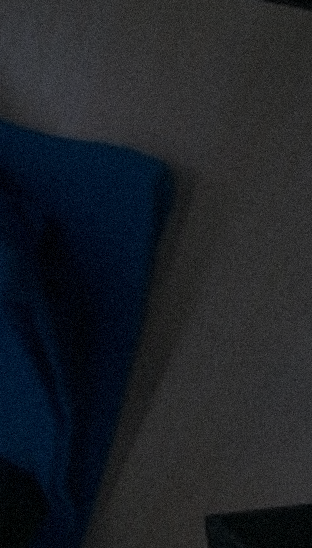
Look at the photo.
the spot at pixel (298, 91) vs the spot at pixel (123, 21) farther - the spot at pixel (123, 21)
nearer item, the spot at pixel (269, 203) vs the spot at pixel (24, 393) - the spot at pixel (269, 203)
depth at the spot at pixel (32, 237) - 17 centimetres
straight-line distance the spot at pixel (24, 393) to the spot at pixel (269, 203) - 9 centimetres
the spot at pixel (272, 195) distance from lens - 13 centimetres
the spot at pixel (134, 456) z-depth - 16 centimetres
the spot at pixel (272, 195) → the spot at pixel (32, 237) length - 7 centimetres
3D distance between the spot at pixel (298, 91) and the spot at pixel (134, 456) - 11 centimetres
